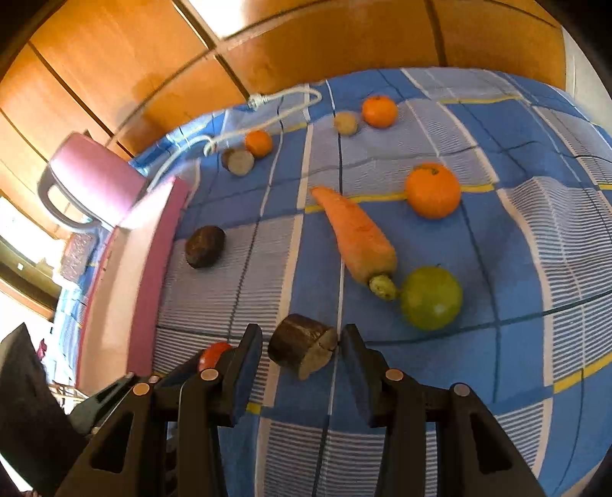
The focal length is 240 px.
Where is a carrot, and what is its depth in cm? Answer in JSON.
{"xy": [368, 256], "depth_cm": 12.3}
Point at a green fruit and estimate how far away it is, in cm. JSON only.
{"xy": [432, 296], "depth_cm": 9.7}
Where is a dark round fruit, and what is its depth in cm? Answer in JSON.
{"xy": [205, 246], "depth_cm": 19.2}
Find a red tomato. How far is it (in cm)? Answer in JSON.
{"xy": [209, 358], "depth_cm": 13.6}
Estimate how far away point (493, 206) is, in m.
0.12
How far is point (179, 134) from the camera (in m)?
0.41
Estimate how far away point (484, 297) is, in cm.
10.1
